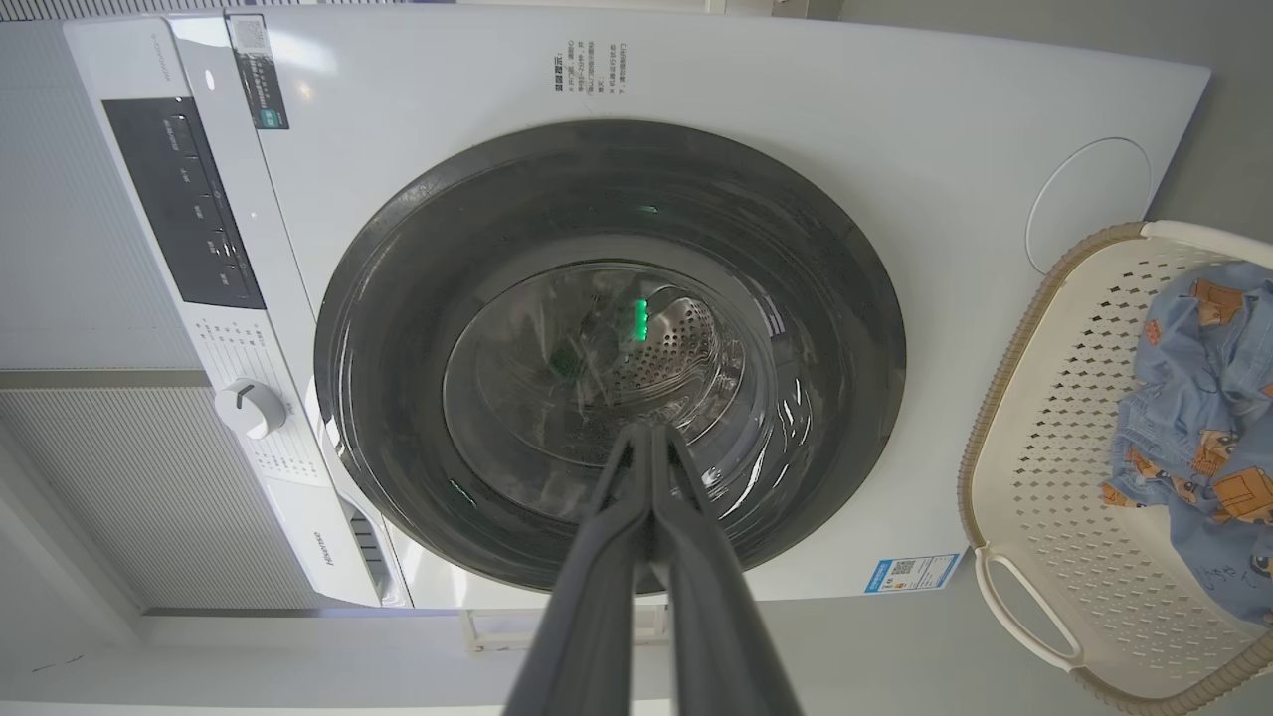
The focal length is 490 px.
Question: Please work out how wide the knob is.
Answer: around 5.0 centimetres

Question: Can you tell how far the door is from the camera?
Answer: around 45.1 centimetres

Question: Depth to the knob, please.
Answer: around 39.7 centimetres

